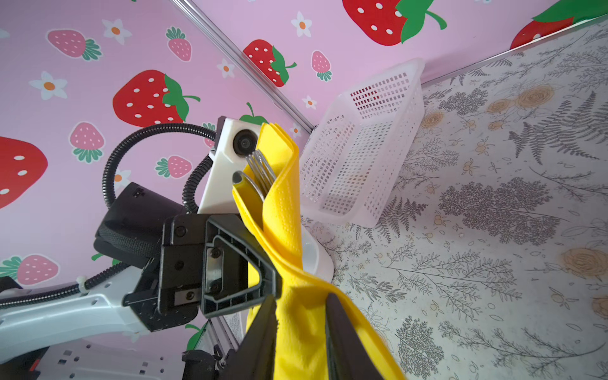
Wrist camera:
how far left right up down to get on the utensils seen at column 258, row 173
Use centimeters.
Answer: 2.5 centimetres left / 3.4 centimetres up.
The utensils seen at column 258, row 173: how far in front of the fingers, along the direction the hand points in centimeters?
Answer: 6.2 centimetres.
